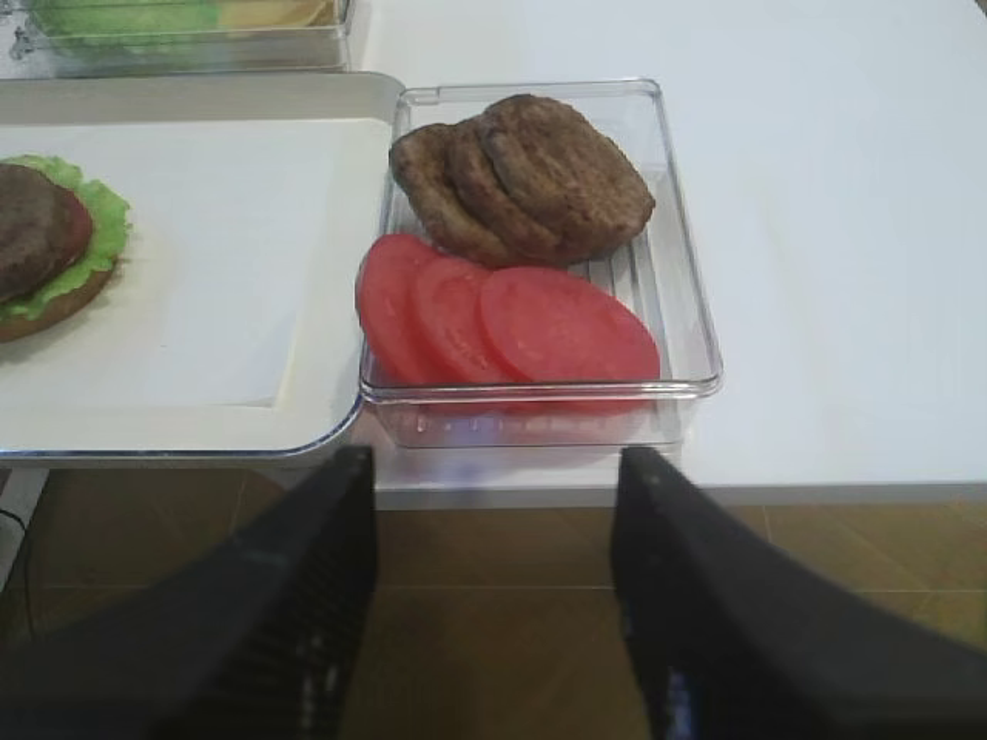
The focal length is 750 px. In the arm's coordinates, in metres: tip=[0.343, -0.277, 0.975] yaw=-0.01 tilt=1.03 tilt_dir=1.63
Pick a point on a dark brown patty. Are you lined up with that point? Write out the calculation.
Dark brown patty: pixel (571, 178)
Spot straight below the gripper: (546, 713)
Error right in the picture: about 0.023 m
Error up in the picture: about 0.215 m
Picture right, in the arm's axes = (cos(yaw), sin(yaw)) = (cos(-0.01), sin(-0.01)) = (1.000, -0.010)
Picture up, in the arm's axes = (-sin(yaw), cos(yaw)) = (0.010, 1.000)
Move = error right * picture right + error up * picture up = 0.023 * (1.000, -0.010) + 0.215 * (0.010, 1.000) = (0.025, 0.215) m
Goal = tip + move = (0.343, -0.277) + (0.025, 0.215) = (0.368, -0.062) m
Length of the move = sqrt(0.025^2 + 0.215^2) = 0.216 m
Lined up (within 0.02 m)? 0.216 >= 0.02, so no
